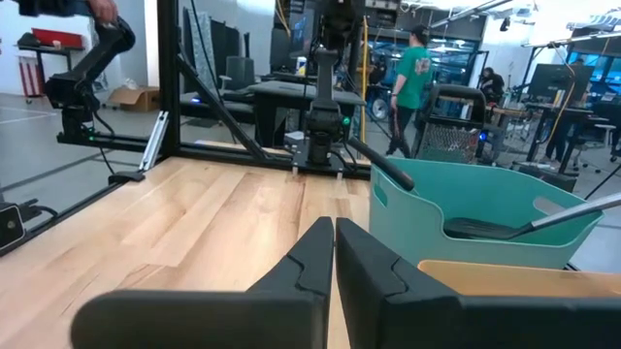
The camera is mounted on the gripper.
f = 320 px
**If I'm looking through this camera, how far away is the surface at (x=523, y=24)? (in mm) Reply in plain English.**
About 5010mm from the camera.

**Which is nearest the camera out of the surface at (x=479, y=26) and the surface at (x=149, y=225)? Reply in plain English.**
The surface at (x=149, y=225) is nearer the lens.

**Report the depth value at the surface at (x=270, y=175). (in mm) Reply in plain English.**
Close to 721mm.

**Estimate the camera's range to the surface at (x=344, y=191). (in mm) Reply in plain English.**
About 680mm from the camera.

**Is the surface at (x=574, y=24) in excess of 2100mm from the lens?**
yes

**Can you tell how far the surface at (x=89, y=223) is from the camera? (in mm) Reply in plain English.**
447mm or so.

**I want to know how far the surface at (x=149, y=225) is from the surface at (x=523, y=24). (in mm) Reply in plain English.**
Around 6386mm.

